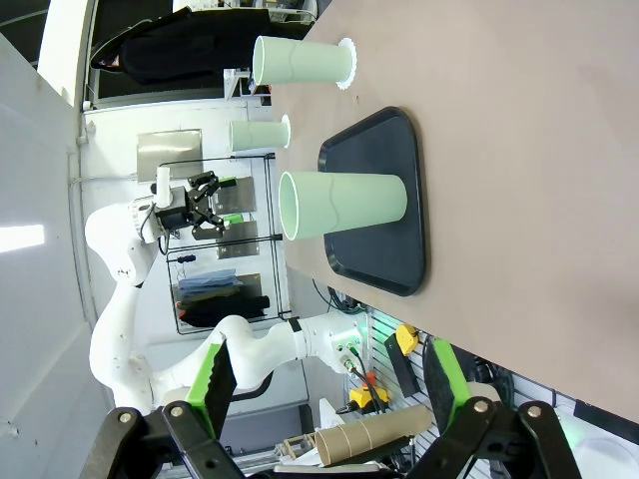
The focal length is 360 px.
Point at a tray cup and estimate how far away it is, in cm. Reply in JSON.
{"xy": [339, 206], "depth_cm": 43.7}
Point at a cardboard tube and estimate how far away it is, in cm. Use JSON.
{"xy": [375, 430], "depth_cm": 66.8}
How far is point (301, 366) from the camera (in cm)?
483.5
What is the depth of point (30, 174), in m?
2.290
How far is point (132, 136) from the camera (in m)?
3.663
